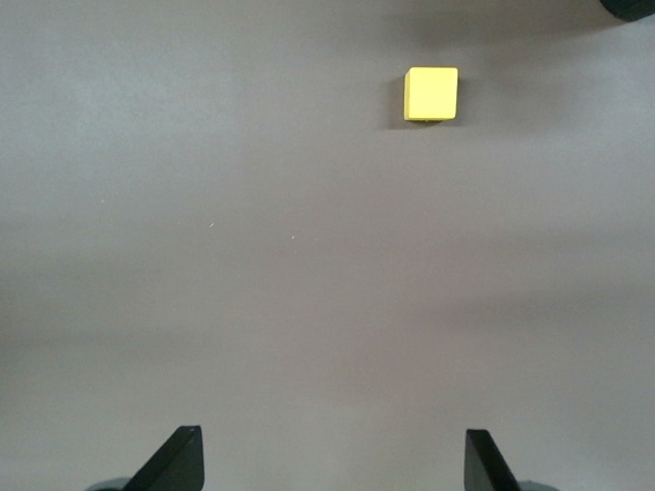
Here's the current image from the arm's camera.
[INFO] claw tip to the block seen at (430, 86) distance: 16 in
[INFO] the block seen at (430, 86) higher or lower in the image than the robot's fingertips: higher
